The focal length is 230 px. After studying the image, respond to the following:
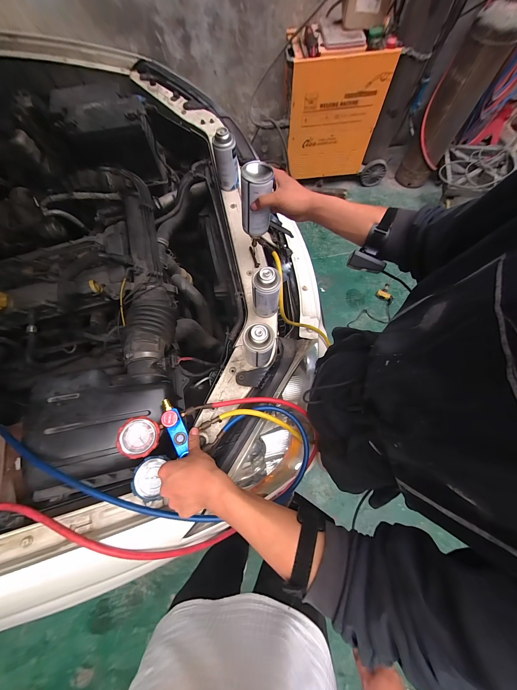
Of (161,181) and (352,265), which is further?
(161,181)

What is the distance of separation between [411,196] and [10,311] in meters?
2.950

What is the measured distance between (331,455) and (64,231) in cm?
99.8

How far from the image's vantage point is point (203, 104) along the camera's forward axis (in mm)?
956

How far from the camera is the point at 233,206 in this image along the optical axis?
74.5 centimetres

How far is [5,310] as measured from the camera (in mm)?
687

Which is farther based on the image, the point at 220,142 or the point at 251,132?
the point at 251,132

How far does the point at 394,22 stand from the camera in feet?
5.318

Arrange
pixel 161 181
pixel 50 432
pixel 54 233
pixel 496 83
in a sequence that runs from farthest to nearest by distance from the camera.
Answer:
pixel 496 83 > pixel 161 181 > pixel 54 233 > pixel 50 432

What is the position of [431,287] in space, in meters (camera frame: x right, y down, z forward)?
(0.242, -0.080, 0.328)

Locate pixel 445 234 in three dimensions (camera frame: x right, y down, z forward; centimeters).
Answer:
(26.9, -15.9, 33.9)

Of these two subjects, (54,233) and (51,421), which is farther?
(54,233)

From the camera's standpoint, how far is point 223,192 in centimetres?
75.5

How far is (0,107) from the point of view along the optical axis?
85.0cm

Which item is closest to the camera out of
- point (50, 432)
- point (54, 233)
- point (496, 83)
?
point (50, 432)

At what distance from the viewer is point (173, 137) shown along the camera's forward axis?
42.92 inches

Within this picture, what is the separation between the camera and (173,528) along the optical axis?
449 mm

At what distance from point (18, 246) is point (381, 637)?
1.179 metres

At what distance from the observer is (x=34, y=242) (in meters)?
0.755

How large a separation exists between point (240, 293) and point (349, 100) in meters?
2.041

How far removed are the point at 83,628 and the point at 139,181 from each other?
6.284ft

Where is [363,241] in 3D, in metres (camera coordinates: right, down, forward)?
(0.214, -0.212, 0.480)

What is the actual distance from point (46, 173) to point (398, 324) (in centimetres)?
131.5
